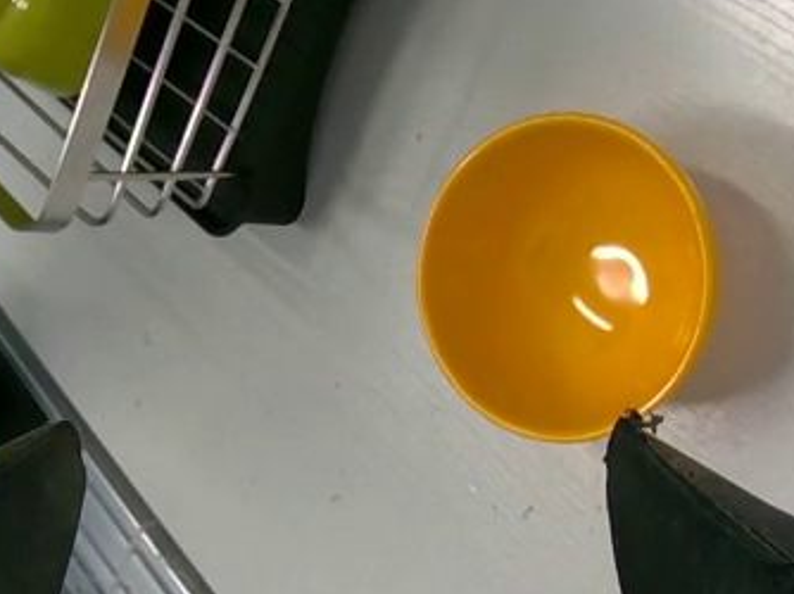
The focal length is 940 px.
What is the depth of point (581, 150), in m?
0.324
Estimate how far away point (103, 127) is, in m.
0.340
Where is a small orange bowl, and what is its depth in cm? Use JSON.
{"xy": [569, 264], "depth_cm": 35.4}
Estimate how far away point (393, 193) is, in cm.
43.0
